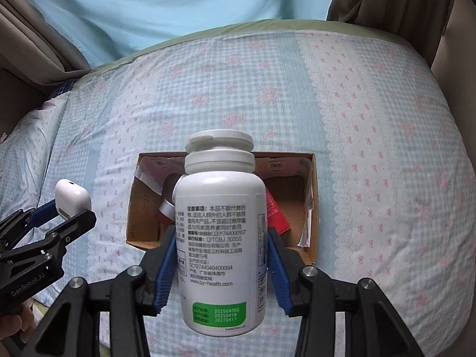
[request] Depth of the white bottle @ (221,199) from the viewer?
(A) 3.3 inches
(B) 5.9 inches
[reply] A
[request] How wide is the white bottle @ (221,199), for grasping purposes?
(A) 1.6 inches
(B) 1.2 inches
[reply] A
